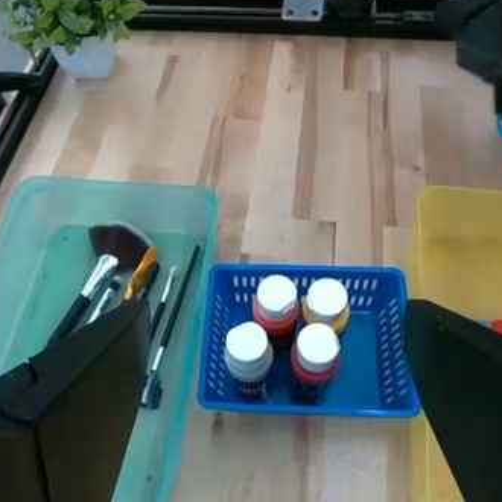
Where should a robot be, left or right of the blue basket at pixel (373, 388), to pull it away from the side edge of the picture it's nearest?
left
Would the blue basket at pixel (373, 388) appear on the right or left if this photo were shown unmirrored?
right
